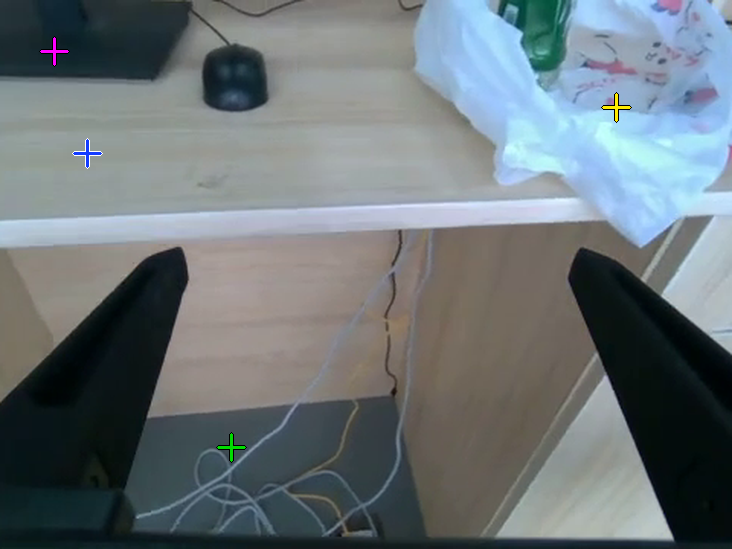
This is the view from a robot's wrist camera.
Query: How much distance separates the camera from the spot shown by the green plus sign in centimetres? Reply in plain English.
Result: About 114.7 centimetres from the camera.
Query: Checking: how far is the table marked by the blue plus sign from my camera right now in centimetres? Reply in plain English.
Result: The depth is 32.2 centimetres.
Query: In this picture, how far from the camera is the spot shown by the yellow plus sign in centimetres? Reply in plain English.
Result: That's 41.5 centimetres.
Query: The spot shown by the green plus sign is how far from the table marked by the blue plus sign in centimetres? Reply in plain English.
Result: About 96.3 centimetres.
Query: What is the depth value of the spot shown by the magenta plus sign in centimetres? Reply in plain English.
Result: The depth is 42.4 centimetres.
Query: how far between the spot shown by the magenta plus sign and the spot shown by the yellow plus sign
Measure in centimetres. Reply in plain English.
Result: Estimated: 47.3 centimetres.
